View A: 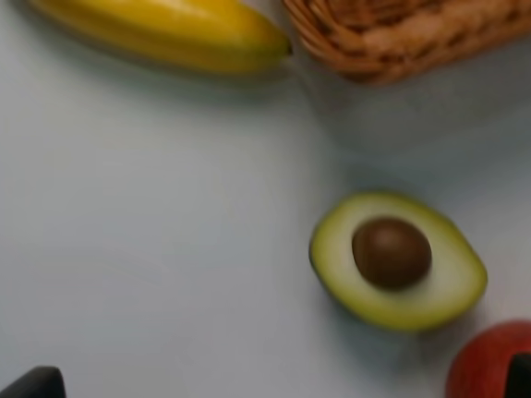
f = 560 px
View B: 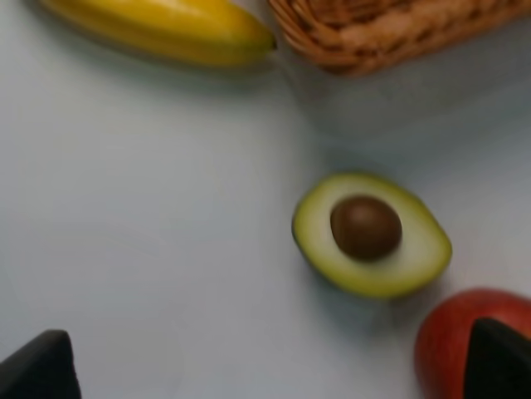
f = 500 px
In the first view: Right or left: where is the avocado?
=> right
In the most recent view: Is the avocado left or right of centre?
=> right
